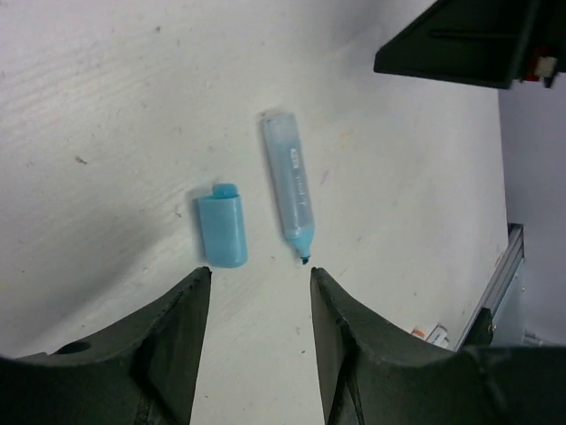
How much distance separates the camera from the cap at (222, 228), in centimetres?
That's 18.9 centimetres.
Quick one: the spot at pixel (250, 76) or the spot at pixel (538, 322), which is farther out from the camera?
The spot at pixel (538, 322) sits farther back.
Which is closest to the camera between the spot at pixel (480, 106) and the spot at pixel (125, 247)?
The spot at pixel (125, 247).
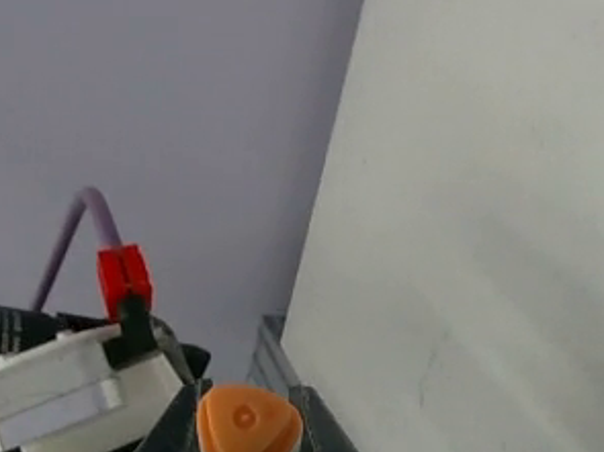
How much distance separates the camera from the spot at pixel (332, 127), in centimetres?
That's 80.6 centimetres.
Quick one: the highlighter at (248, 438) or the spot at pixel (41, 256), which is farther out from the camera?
The spot at pixel (41, 256) sits farther back.
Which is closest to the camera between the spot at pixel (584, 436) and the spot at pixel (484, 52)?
The spot at pixel (584, 436).
